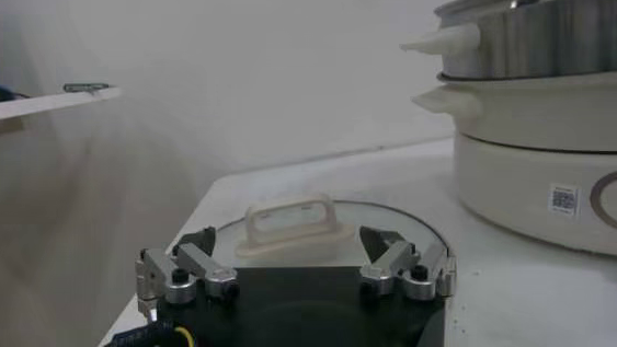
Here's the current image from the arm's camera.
Question: longest dimension the white handle at [455, 39]
Answer: At full length, the white handle at [455, 39] measures close to 7.8cm.

Question: Am I right that the white handle at [455, 39] is wider than 5.9cm? Yes or no?
Answer: no

Question: What distance separates the white handle at [455, 39] from the camera?
Answer: Seen from the camera, the white handle at [455, 39] lies at a depth of 31.4cm.

